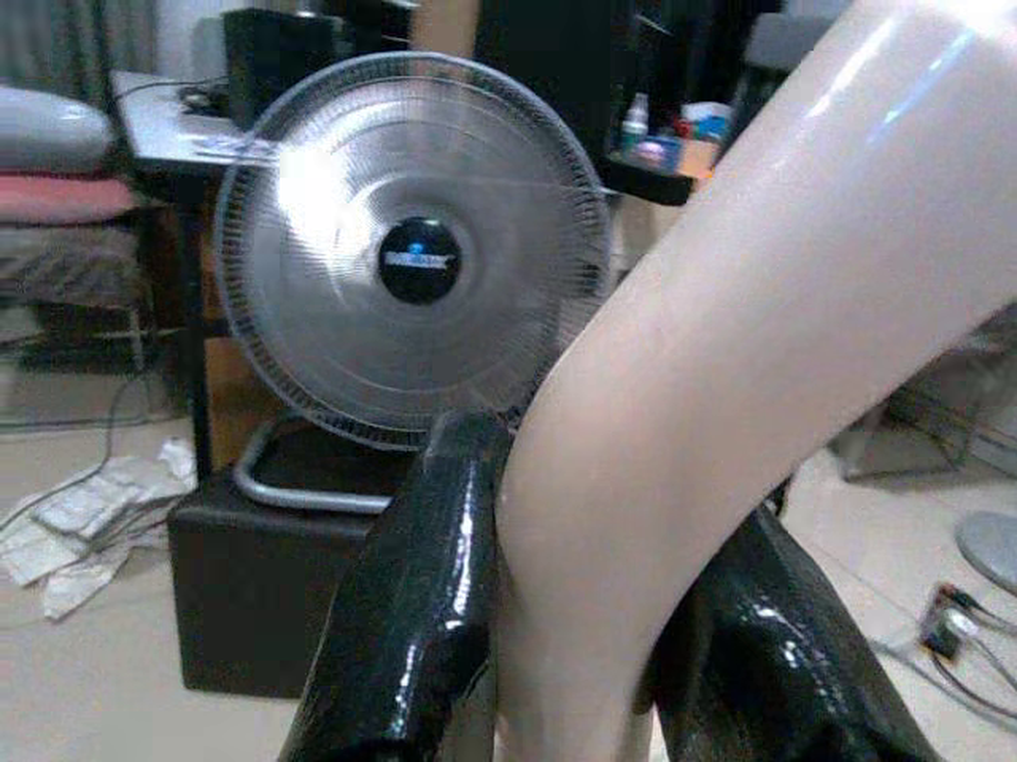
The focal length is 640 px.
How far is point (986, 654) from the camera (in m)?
1.09
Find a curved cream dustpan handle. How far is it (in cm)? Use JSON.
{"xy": [736, 313], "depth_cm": 5.5}
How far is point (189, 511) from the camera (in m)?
0.73
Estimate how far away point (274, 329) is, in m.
0.70
